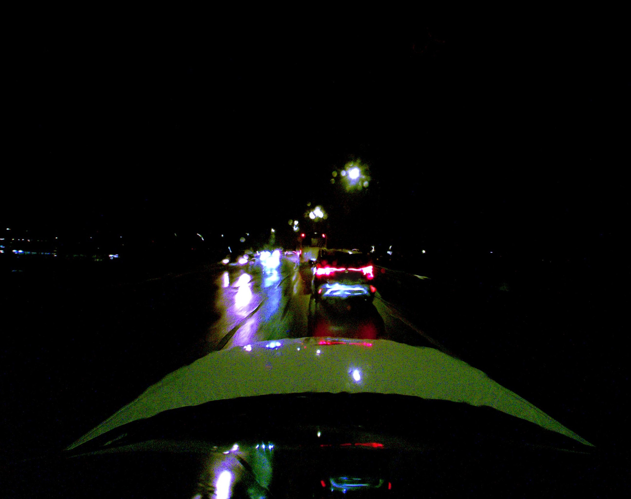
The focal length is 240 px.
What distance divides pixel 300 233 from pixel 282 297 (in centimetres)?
1393

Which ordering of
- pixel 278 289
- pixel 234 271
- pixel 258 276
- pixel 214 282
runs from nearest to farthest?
pixel 278 289, pixel 214 282, pixel 258 276, pixel 234 271

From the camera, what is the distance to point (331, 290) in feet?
18.9

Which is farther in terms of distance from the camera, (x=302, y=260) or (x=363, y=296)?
(x=302, y=260)

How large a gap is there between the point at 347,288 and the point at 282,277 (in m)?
7.54

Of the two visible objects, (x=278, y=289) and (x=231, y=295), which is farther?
(x=278, y=289)

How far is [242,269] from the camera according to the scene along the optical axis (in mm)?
18302

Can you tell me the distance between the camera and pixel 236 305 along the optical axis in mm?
6547

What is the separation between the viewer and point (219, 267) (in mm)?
19327

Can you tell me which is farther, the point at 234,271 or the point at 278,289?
the point at 234,271

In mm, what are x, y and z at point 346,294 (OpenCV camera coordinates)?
(641, 1109, 5716)

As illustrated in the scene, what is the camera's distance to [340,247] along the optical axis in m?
6.14

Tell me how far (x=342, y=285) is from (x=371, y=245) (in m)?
1.23

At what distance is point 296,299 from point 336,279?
6.87ft

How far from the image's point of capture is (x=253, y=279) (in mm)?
12232

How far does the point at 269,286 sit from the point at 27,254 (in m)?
9.95

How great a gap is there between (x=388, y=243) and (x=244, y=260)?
14295mm

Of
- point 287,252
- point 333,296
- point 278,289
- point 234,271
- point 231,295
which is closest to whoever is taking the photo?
point 333,296

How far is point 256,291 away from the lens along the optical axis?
8.64 m

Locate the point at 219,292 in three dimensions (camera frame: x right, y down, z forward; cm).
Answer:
(-355, 156, 839)

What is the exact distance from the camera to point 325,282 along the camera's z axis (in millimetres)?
5889

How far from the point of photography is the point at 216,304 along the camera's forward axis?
6.56 metres

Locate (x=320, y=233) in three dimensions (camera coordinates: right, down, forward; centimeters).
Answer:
(0, -128, 2112)
